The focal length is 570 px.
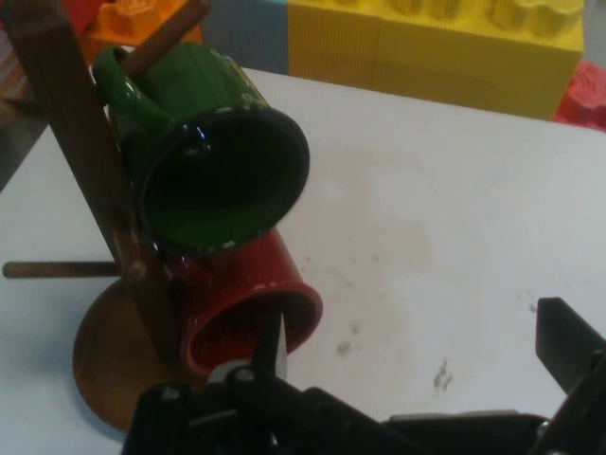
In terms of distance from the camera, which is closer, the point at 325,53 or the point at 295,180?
the point at 295,180

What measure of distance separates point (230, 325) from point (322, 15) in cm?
61.9

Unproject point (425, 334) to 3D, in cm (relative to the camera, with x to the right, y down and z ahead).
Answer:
(10.0, 8.9, 47.5)

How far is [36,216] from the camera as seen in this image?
21.14 inches

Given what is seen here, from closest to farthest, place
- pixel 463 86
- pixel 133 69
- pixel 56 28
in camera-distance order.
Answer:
pixel 56 28, pixel 133 69, pixel 463 86

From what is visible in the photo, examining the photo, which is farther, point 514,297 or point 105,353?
point 514,297

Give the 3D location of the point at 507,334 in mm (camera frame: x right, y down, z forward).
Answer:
(167, 89, 476)

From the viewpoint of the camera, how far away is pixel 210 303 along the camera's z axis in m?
0.340

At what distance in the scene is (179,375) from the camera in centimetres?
43.3

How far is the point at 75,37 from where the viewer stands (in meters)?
0.217

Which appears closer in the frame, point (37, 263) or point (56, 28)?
point (56, 28)

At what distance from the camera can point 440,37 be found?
0.865m

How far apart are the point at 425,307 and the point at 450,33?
0.524 metres

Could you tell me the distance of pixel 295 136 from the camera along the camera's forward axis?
0.270m

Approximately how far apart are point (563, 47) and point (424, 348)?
1.922ft

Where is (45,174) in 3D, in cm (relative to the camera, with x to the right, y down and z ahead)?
(-25.3, -5.1, 56.7)

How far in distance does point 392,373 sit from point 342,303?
0.072 metres

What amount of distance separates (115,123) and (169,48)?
0.165 feet

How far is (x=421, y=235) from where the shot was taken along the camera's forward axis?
1.742 ft

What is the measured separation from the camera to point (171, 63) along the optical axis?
0.911 ft

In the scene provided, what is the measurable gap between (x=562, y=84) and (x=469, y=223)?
47.7 centimetres

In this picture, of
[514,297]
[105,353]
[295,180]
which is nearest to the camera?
[295,180]

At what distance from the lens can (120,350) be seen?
442mm
